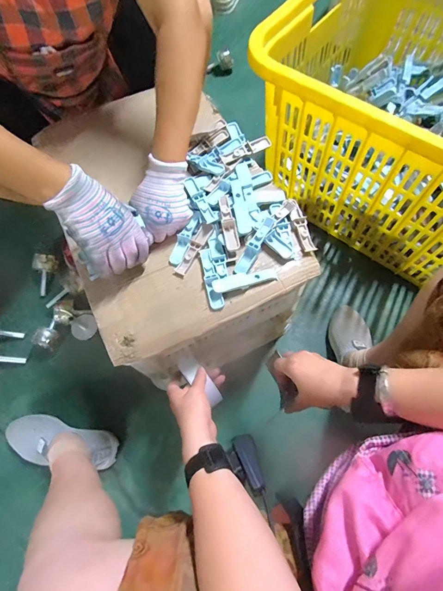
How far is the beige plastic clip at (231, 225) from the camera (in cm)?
48.8
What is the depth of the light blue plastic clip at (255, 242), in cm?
49.5
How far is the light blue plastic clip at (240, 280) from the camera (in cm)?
47.6
